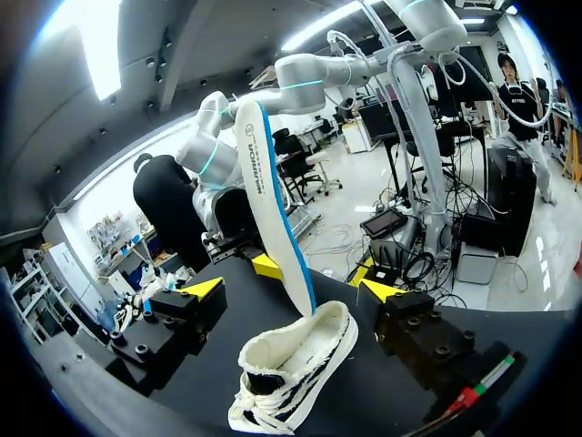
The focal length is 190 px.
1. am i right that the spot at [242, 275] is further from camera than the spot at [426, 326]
Yes.
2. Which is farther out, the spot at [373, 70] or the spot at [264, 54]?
spot at [264, 54]
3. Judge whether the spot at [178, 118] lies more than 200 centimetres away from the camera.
Yes.
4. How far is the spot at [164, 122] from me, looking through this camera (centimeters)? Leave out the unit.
340.2
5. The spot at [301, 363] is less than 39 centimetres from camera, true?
Yes.
